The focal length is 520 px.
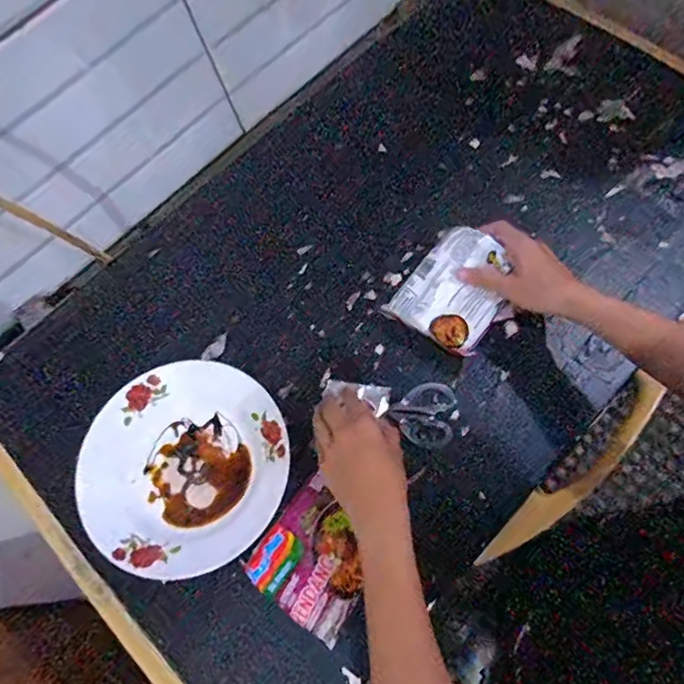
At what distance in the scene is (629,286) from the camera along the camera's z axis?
57.6 cm

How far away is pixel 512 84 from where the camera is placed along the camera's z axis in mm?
677

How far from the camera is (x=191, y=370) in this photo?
55.4cm

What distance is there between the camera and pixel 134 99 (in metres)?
0.635

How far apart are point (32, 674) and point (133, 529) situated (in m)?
0.669

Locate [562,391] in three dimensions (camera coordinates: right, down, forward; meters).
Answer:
(0.233, 0.053, 0.531)

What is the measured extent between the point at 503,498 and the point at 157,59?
607 mm

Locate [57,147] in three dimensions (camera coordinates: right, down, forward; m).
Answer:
(-0.302, -0.206, 0.598)

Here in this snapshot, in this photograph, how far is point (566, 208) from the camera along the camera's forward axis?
0.599 meters

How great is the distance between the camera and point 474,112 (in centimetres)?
66.1

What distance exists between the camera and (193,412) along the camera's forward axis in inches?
21.89

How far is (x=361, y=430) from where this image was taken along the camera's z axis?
462mm

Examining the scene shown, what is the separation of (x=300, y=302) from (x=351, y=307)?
2.25 inches

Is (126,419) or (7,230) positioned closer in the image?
(126,419)

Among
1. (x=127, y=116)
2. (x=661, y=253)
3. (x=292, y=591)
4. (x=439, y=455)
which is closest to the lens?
(x=292, y=591)

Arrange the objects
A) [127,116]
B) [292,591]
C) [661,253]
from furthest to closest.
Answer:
[127,116] > [661,253] > [292,591]

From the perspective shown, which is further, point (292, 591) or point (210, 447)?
point (210, 447)

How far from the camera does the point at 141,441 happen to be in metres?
0.548

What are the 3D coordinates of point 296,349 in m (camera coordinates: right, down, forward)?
(-0.048, 0.009, 0.581)

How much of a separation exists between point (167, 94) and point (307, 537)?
534mm

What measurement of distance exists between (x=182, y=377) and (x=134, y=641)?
254 millimetres

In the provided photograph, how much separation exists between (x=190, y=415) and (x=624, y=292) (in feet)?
1.637

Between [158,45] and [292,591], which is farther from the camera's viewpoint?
[158,45]
